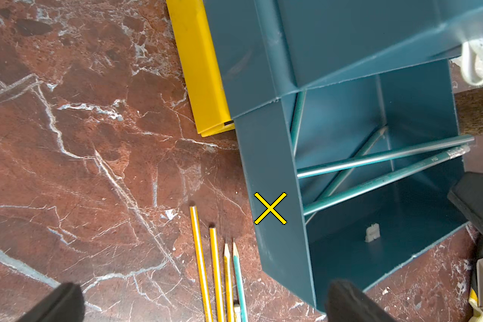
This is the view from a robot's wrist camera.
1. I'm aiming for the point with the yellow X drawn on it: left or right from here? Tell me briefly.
Looks like right.
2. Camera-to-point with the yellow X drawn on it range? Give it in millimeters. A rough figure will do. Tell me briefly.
181 mm.
